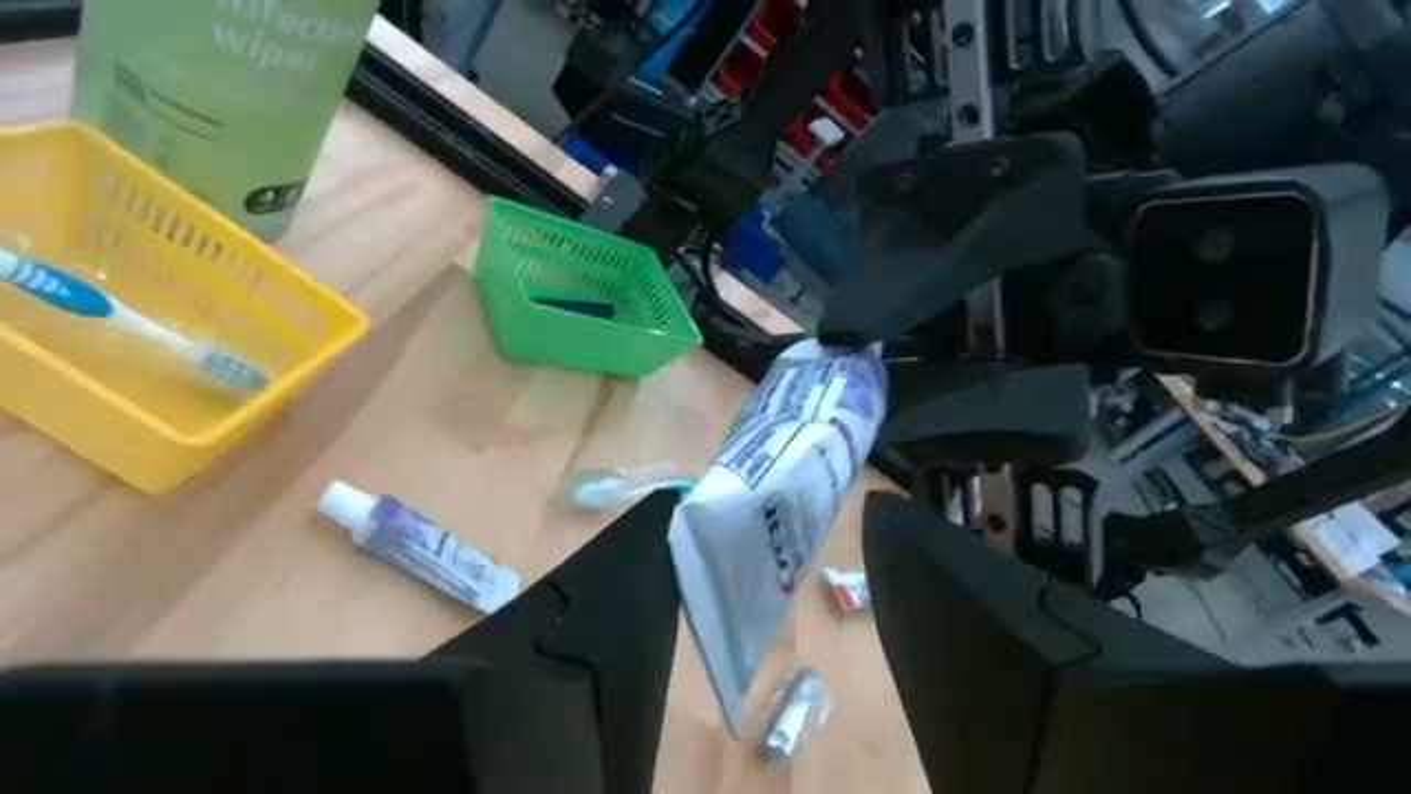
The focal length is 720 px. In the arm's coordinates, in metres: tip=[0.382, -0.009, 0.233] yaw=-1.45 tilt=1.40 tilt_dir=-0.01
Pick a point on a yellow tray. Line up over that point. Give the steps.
Yellow tray: at (100, 217)
Where the gripper would land: (777, 528)
Offset right in the picture ≈ -0.223 m
Offset up in the picture ≈ 0.243 m
Picture right, in the arm's axes = (cos(yaw), sin(yaw)) = (cos(-1.45), sin(-1.45)) = (0.121, -0.993)
Picture up, in the arm's axes = (-sin(yaw), cos(yaw)) = (0.993, 0.121)
Move = offset right * picture right + offset up * picture up = -0.223 * (0.121, -0.993) + 0.243 * (0.993, 0.121) = (0.214, 0.251) m
Target = tip + move = (0.382, -0.009) + (0.214, 0.251) = (0.596, 0.242) m
Length of the move = sqrt(0.214^2 + 0.251^2) = 0.330 m
Lined up already (within 0.02 m)? 0.330 >= 0.02, so no
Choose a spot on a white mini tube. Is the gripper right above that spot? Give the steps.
White mini tube: at (400, 537)
Where the gripper would land: (777, 528)
Offset right in the picture ≈ -0.035 m
Offset up in the picture ≈ 0.155 m
Picture right, in the arm's axes = (cos(yaw), sin(yaw)) = (cos(-1.45), sin(-1.45)) = (0.121, -0.993)
Picture up, in the arm's axes = (-sin(yaw), cos(yaw)) = (0.993, 0.121)
Move = offset right * picture right + offset up * picture up = -0.035 * (0.121, -0.993) + 0.155 * (0.993, 0.121) = (0.150, 0.054) m
Target = tip + move = (0.382, -0.009) + (0.150, 0.054) = (0.532, 0.045) m
Length of the move = sqrt(0.150^2 + 0.054^2) = 0.159 m
Lined up (within 0.02 m)? 0.159 >= 0.02, so no
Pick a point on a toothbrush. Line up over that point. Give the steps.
Toothbrush: at (40, 279)
Where the gripper would land: (777, 528)
Offset right in the picture ≈ -0.200 m
Offset up in the picture ≈ 0.173 m
Picture right, in the arm's axes = (cos(yaw), sin(yaw)) = (cos(-1.45), sin(-1.45)) = (0.121, -0.993)
Picture up, in the arm's axes = (-sin(yaw), cos(yaw)) = (0.993, 0.121)
Move = offset right * picture right + offset up * picture up = -0.200 * (0.121, -0.993) + 0.173 * (0.993, 0.121) = (0.148, 0.220) m
Target = tip + move = (0.382, -0.009) + (0.148, 0.220) = (0.530, 0.211) m
Length of the move = sqrt(0.148^2 + 0.220^2) = 0.265 m
Lined up already (within 0.02 m)? 0.265 >= 0.02, so no
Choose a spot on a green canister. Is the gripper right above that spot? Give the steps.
Green canister: at (212, 76)
Where the gripper would land: (777, 528)
Offset right in the picture ≈ -0.212 m
Offset up in the picture ≈ 0.275 m
Picture right, in the arm's axes = (cos(yaw), sin(yaw)) = (cos(-1.45), sin(-1.45)) = (0.121, -0.993)
Picture up, in the arm's axes = (-sin(yaw), cos(yaw)) = (0.993, 0.121)
Move = offset right * picture right + offset up * picture up = -0.212 * (0.121, -0.993) + 0.275 * (0.993, 0.121) = (0.247, 0.244) m
Target = tip + move = (0.382, -0.009) + (0.247, 0.244) = (0.629, 0.235) m
Length of the move = sqrt(0.247^2 + 0.244^2) = 0.347 m
Lined up (within 0.02 m)? 0.347 >= 0.02, so no
